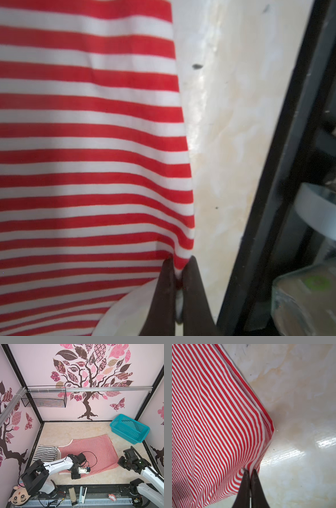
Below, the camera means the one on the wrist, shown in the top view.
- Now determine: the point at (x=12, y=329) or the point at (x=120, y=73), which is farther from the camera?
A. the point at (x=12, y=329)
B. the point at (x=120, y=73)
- A
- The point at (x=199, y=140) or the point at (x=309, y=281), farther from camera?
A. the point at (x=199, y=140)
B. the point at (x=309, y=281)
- B
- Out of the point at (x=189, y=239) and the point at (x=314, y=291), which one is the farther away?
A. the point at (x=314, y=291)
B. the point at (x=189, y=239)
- A
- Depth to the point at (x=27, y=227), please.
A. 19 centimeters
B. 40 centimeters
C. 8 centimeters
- C
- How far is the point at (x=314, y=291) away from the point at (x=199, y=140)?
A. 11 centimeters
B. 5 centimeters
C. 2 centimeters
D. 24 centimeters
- A
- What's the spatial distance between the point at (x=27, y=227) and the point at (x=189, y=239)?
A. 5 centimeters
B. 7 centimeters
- B
